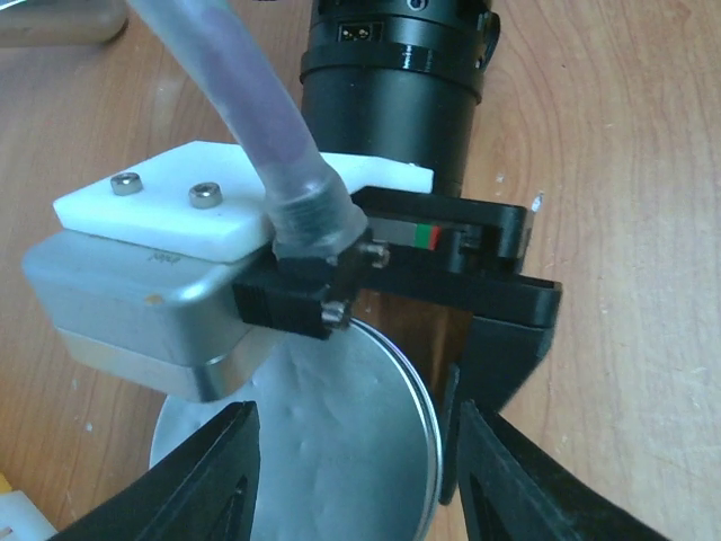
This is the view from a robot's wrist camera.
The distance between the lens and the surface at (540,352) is 105 millimetres.
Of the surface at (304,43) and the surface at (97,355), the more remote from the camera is the surface at (304,43).
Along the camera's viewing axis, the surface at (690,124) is 183 millimetres out.
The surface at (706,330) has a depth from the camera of 159 millimetres.
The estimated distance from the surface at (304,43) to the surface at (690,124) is 196 millimetres.
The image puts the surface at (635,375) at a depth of 160 millimetres.
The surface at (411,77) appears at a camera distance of 122 millimetres.
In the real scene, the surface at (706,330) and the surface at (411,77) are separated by 141 millimetres, point to point.
